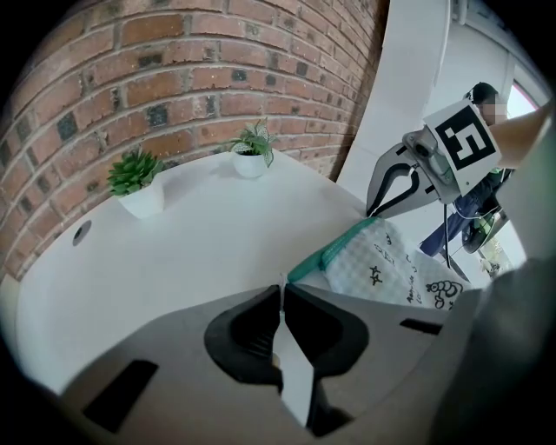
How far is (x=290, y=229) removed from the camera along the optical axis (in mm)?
157

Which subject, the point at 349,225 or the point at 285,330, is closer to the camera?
the point at 285,330

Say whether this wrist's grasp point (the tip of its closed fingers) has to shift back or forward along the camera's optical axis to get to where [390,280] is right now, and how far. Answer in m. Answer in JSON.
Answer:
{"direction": "back", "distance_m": 0.020}

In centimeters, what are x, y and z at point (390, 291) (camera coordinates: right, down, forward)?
(9.5, 6.1, 8.3)

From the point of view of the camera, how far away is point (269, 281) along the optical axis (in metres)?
0.11

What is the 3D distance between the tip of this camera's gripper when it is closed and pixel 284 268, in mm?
15

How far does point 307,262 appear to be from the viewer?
0.12 metres

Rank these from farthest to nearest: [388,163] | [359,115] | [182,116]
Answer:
[359,115]
[182,116]
[388,163]

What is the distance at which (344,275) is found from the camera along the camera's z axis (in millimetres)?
105

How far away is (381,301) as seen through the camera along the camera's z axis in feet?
0.27

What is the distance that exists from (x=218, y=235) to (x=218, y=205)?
0.05m

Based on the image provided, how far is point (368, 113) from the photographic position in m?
0.44

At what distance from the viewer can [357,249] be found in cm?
12.1

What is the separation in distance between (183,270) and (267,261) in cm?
8.4

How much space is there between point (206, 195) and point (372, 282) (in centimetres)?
22.9

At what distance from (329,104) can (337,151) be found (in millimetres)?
312

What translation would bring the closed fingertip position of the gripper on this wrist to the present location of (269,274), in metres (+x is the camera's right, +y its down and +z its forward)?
(-0.016, -0.003, 0.008)

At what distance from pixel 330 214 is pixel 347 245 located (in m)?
0.07

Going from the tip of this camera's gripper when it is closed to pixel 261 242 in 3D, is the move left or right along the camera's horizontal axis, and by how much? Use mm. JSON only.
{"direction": "left", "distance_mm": 26}

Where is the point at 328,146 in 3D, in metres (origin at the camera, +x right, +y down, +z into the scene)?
(0.250, -0.371, 0.582)

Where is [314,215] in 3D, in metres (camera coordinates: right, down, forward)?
(0.048, -0.007, 0.176)

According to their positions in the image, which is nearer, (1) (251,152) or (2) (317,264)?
(2) (317,264)

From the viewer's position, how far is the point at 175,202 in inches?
6.52

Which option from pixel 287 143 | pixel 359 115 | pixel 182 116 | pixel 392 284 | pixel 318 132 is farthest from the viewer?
pixel 359 115

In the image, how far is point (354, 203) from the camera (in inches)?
8.07
